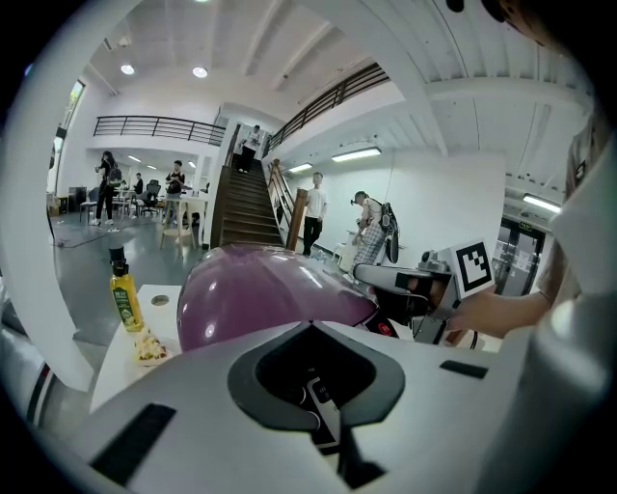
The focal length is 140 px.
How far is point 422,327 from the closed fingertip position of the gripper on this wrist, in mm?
167

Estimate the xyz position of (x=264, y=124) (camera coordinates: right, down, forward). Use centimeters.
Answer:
(-196.4, -563.1, 525.8)

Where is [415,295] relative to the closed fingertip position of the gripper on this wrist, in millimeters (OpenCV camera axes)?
(136, 9, 55)

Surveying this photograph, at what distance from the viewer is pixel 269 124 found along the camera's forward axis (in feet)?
17.228

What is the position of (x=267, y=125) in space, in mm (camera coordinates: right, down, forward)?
(-1833, -5588, 5297)

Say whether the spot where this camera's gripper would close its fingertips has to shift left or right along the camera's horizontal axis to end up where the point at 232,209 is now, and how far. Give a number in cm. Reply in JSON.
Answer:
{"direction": "left", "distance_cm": 167.4}

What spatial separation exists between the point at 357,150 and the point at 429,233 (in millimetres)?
1934

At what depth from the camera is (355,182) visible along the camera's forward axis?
10.416 feet

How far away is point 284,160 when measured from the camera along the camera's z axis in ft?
13.862

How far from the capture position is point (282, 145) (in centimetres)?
368.8

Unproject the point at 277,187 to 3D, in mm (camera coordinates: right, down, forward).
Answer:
(-899, -1793, 3997)

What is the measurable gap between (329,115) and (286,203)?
1963 millimetres

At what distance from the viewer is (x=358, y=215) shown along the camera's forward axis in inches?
122.57

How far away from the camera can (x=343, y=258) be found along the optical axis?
2.731 meters

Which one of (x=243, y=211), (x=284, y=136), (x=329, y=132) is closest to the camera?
(x=329, y=132)

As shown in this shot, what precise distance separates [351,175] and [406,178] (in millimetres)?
1380

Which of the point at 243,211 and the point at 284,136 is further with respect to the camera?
the point at 284,136

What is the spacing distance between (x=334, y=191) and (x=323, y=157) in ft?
3.596

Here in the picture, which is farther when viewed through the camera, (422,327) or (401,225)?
(401,225)

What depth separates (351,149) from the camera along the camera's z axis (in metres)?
2.888

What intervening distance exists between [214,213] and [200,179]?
4.208 meters

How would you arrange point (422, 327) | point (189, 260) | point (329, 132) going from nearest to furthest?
point (422, 327) → point (189, 260) → point (329, 132)

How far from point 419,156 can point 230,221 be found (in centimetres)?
379.5

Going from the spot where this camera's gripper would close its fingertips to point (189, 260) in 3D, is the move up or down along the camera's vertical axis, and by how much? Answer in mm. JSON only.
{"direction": "down", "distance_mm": 102}

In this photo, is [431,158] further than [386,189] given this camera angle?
No

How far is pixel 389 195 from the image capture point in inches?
98.61

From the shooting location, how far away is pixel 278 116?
5.036 metres
